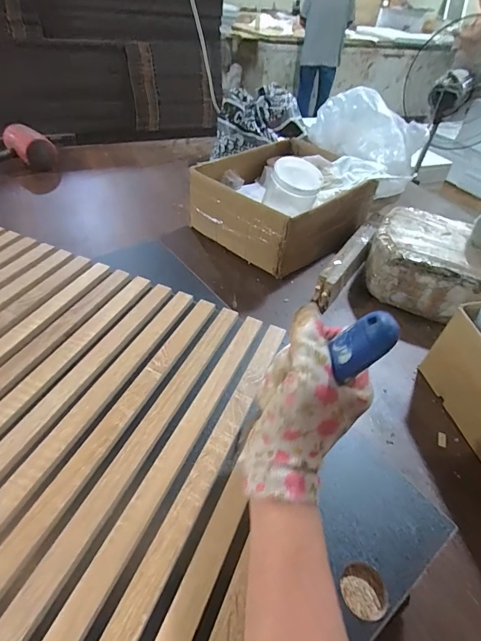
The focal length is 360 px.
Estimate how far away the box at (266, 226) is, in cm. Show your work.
Endpoints: (188, 204), (372, 204)
Physical span ~ 38.3 cm
Span in pixels = 372 - 188 = 184 px
Depth = focal length * physical span / span in pixels = 360 * 38.3 / 184 = 74.9 cm
